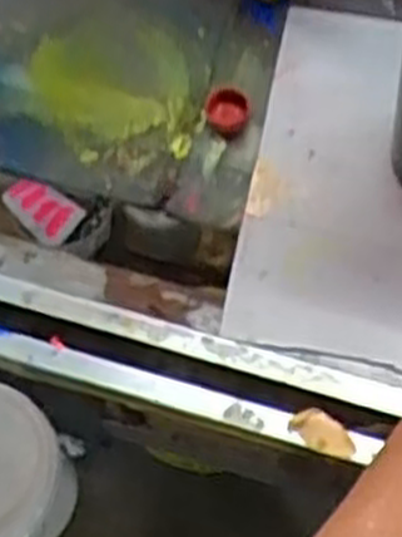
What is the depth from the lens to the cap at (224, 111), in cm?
67.9
